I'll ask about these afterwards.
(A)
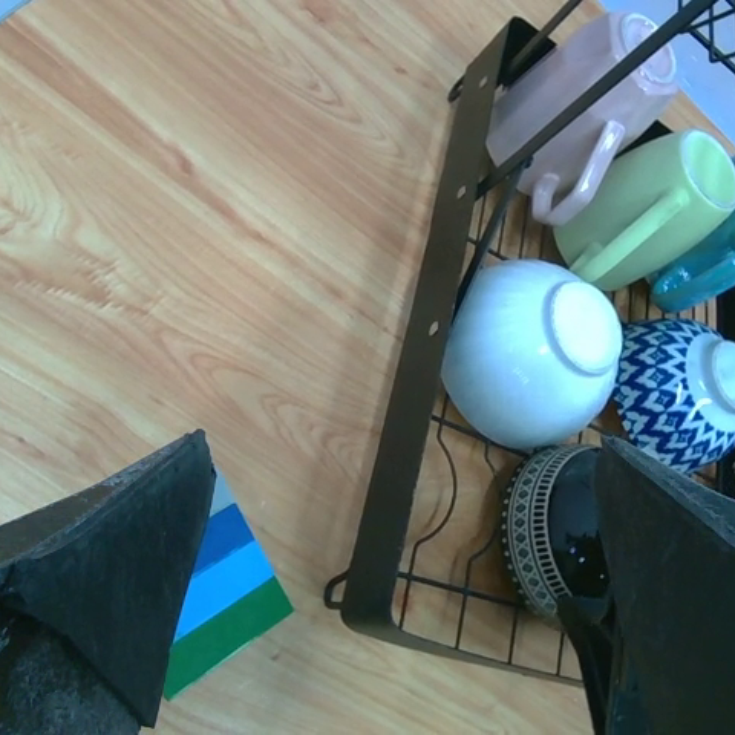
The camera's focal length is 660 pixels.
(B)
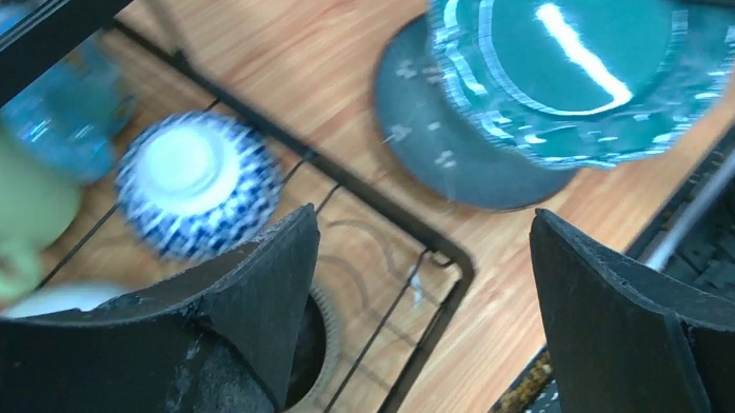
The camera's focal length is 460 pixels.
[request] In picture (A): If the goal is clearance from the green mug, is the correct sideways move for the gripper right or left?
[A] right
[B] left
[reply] B
